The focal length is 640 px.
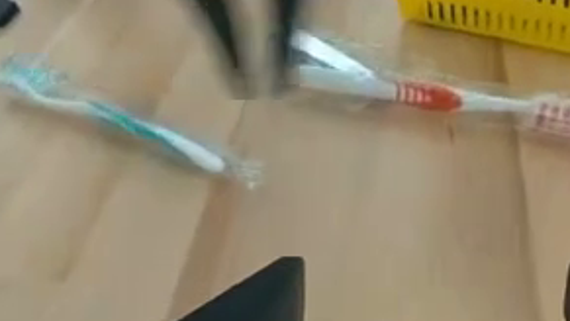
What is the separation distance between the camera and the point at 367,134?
30.7 centimetres

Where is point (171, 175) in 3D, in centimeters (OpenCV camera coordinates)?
(-5.1, 0.7, 30.6)

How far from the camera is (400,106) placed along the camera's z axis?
0.32m

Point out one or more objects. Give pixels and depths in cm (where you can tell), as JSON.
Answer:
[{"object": "teal toothbrush", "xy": [118, 114], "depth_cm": 33.0}, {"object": "red band", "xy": [443, 98]}]

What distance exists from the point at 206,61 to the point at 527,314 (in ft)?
0.77

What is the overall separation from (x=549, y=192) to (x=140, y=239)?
175 mm

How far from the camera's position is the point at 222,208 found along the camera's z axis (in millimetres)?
285

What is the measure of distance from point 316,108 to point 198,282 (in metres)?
0.12

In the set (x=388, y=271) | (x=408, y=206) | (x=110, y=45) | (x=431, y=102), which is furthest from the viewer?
(x=110, y=45)

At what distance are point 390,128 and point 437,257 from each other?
0.276ft

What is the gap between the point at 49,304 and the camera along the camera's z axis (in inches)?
10.22

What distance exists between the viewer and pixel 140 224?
28.5 centimetres

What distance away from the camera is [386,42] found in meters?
0.37

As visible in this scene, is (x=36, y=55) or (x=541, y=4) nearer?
(x=541, y=4)

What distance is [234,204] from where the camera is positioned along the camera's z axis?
11.20 inches

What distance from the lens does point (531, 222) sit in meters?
0.25

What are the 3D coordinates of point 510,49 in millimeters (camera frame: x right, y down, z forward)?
(127, -63, 344)

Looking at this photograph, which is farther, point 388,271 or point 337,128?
point 337,128
